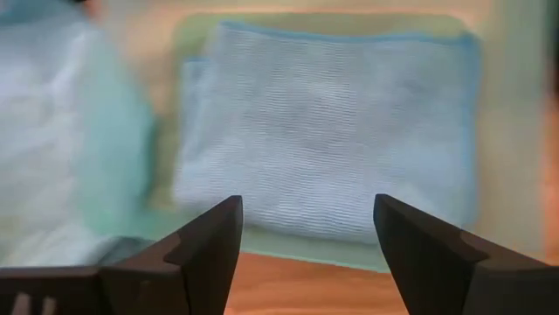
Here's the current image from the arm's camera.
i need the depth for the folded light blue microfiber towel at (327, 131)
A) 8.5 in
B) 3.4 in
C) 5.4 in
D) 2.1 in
A) 8.5 in
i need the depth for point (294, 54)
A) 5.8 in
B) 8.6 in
B) 8.6 in
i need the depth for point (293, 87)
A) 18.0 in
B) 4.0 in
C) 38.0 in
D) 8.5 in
D) 8.5 in
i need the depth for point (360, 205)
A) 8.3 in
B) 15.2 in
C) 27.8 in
A) 8.3 in
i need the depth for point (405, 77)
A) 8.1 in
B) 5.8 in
A) 8.1 in
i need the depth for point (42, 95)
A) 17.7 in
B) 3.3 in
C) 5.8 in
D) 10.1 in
D) 10.1 in
